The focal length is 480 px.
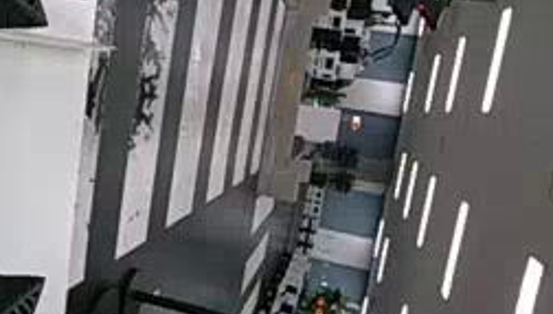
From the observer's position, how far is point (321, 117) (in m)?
8.921

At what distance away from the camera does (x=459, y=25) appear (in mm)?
8777

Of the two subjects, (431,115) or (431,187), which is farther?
(431,115)

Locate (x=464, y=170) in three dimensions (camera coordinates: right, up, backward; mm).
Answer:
(2480, -175, -6741)

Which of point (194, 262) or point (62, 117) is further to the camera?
point (194, 262)

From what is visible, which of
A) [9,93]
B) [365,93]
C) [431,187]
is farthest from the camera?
[365,93]

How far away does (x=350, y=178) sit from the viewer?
14.581m

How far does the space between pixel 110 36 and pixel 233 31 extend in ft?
6.804

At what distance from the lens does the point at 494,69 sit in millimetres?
6070

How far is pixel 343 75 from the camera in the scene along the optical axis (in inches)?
383.56

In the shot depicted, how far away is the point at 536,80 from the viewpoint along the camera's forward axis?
4.791 meters

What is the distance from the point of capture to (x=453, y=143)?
7.720 m

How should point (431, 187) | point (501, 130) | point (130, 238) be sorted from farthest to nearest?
point (431, 187) → point (501, 130) → point (130, 238)

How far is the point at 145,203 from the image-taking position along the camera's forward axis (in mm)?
2837

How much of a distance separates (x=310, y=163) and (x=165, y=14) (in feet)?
21.299

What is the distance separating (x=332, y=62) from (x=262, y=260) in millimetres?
3899

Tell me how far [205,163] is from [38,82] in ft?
11.226

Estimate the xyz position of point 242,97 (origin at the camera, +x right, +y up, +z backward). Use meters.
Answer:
(-0.358, 0.604, -4.843)

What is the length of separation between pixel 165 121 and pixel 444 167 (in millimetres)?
6070

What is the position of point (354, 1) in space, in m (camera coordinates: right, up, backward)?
(1.487, 3.052, -9.519)

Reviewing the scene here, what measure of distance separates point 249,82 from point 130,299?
2826 millimetres

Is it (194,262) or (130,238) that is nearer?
(130,238)

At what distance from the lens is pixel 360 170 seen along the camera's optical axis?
47.581 feet
